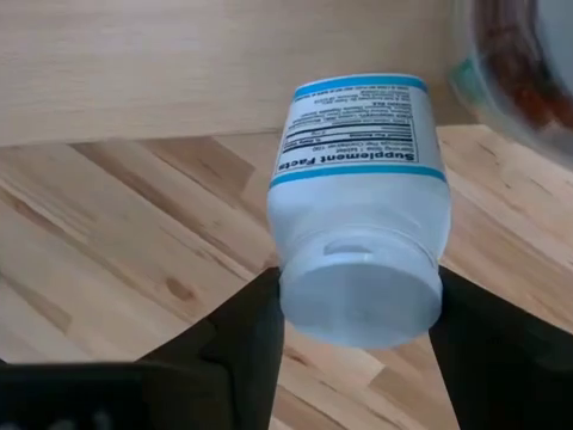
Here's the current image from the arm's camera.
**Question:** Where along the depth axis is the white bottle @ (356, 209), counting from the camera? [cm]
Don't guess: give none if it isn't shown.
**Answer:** 8.5 cm

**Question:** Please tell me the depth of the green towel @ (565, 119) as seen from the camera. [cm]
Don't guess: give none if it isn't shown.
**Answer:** none

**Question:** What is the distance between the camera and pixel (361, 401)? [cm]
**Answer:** 36.9 cm

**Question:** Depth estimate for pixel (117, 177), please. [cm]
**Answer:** 37.6 cm

